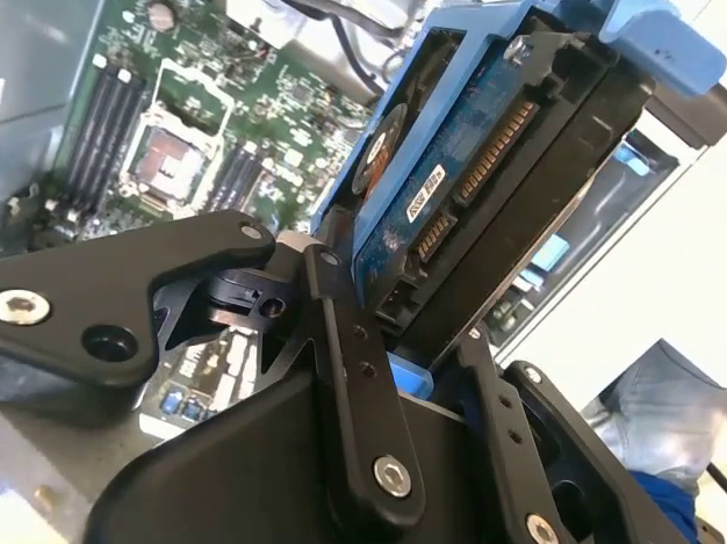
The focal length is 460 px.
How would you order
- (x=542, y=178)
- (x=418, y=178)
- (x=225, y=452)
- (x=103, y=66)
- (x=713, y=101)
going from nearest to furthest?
(x=225, y=452), (x=542, y=178), (x=418, y=178), (x=713, y=101), (x=103, y=66)

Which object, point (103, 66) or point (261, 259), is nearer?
point (261, 259)

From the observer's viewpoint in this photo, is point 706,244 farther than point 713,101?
Yes

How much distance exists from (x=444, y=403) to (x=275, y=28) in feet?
0.979

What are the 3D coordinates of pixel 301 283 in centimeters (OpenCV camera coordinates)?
(-1.4, 0.3, 10.5)

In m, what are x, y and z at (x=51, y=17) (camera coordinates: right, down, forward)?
(-0.215, -0.175, 0.316)

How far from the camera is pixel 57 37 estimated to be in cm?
33.6

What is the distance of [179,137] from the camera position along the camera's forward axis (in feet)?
1.393

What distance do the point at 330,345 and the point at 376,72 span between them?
383 millimetres

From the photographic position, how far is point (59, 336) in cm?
6.1

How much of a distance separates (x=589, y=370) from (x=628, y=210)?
35.7cm

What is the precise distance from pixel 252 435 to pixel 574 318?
57.4 centimetres

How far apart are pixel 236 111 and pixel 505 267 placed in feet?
1.246

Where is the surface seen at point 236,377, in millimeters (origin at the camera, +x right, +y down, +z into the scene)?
(-133, 110, 476)

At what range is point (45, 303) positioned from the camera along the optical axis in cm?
6.4

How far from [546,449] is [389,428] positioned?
0.049 meters

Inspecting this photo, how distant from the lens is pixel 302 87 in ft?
1.346

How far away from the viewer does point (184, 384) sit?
43.2cm

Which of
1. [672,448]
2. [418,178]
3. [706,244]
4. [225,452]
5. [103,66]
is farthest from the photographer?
[672,448]

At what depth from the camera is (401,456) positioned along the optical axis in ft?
0.222

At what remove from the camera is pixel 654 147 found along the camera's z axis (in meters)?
0.299

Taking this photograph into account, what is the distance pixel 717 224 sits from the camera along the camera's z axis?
0.512 m
